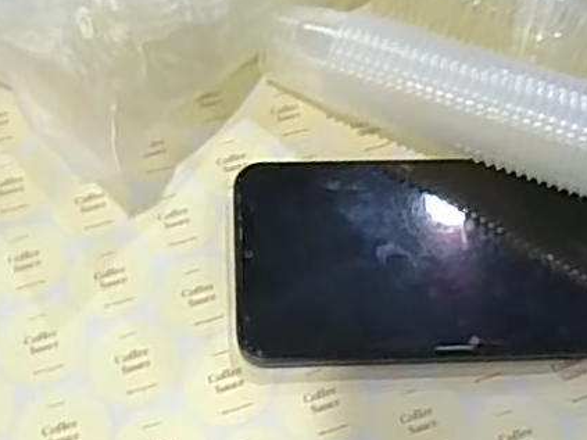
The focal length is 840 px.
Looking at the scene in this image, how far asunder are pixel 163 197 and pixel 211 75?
0.161 feet

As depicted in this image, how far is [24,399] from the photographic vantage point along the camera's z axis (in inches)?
10.56

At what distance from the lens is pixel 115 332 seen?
282 millimetres

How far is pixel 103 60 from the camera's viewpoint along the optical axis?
10.60 inches

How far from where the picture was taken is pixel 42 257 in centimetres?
29.4

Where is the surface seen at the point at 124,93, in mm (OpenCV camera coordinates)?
(-54, -41, 269)

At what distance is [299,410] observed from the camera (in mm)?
270

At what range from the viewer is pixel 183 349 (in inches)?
10.97

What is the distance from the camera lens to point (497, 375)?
279mm

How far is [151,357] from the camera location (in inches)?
10.92

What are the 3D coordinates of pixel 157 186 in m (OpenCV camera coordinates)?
(-0.050, -0.012, 0.310)

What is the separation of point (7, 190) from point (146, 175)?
51 millimetres

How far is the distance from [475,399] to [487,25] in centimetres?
13.7

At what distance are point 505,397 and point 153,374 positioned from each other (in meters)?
0.114

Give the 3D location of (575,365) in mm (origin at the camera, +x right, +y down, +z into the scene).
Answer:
(93, 48, 281)

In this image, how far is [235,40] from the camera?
0.984ft

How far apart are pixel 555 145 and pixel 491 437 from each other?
96 mm

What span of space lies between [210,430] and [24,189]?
115 millimetres
